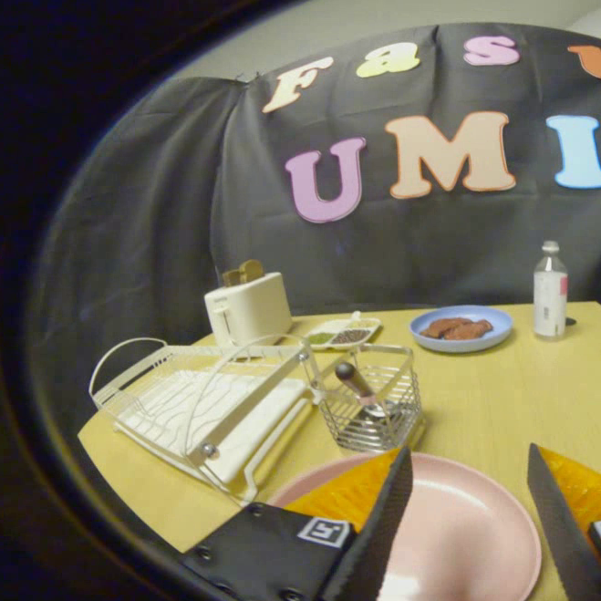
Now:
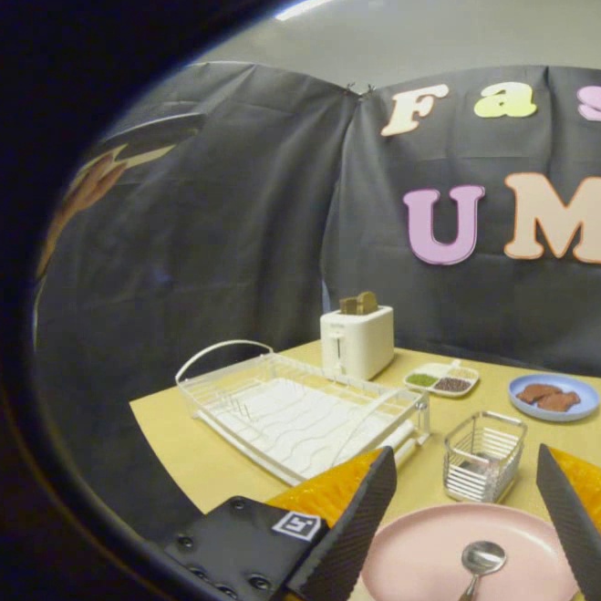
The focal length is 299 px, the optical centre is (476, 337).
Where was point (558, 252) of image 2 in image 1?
[447, 185]
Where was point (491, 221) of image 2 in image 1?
[374, 168]
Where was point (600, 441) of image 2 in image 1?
[522, 366]
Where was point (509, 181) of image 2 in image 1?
[389, 126]
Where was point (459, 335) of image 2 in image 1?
[358, 291]
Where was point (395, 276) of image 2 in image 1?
[285, 244]
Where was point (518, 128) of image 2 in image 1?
[399, 80]
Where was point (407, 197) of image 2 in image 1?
[288, 163]
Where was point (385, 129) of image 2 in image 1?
[266, 107]
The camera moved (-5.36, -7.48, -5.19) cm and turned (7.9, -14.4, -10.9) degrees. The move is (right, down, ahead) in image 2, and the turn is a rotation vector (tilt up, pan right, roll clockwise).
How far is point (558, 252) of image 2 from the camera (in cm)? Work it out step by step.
In image 1: (447, 185)
Lens distortion: too large to triangulate
Depth by eye ≈ 80.5 cm
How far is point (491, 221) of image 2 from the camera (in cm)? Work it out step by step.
In image 1: (374, 168)
Lens distortion: too large to triangulate
Depth by eye ≈ 85.4 cm
